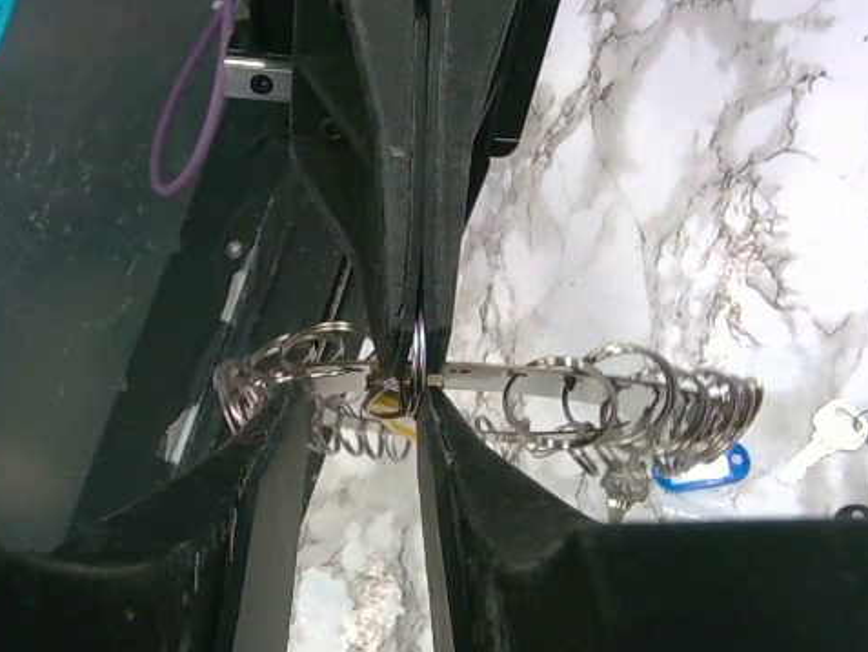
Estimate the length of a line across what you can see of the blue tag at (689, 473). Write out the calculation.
True size ≈ 4.9 cm
Edges: (657, 482), (749, 459)
Size in pixels = sqrt((749 - 657)^2 + (482 - 459)^2) = 95 px
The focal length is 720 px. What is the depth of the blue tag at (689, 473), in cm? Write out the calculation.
Distance from the camera = focal length * true size / size in pixels = 720 * 4.9 / 95 = 37.1 cm
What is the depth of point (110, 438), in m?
0.47
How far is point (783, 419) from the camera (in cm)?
37.3
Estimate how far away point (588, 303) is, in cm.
41.6
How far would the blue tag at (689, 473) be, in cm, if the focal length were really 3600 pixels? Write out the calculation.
Distance from the camera = focal length * true size / size in pixels = 3600 * 4.9 / 95 = 185.7 cm
